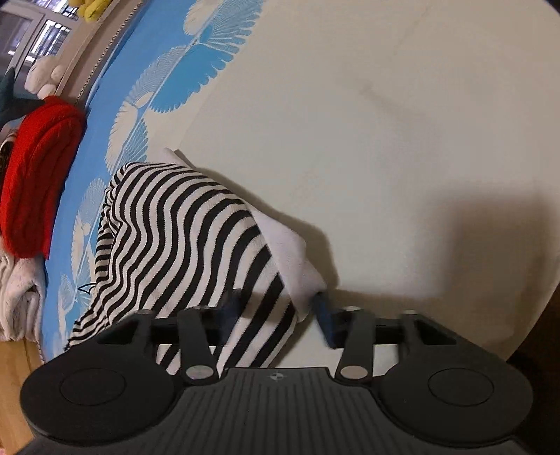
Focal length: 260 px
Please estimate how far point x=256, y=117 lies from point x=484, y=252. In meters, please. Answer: Approximately 0.216 metres
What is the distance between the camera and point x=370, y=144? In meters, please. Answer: Approximately 0.168 metres
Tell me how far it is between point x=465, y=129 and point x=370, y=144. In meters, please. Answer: Approximately 0.072 metres
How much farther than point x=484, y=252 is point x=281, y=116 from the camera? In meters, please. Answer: Approximately 0.091 metres
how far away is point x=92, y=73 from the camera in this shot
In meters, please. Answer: Approximately 0.814 metres
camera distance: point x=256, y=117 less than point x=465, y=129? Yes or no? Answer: No
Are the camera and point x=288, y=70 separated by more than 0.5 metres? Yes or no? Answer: No
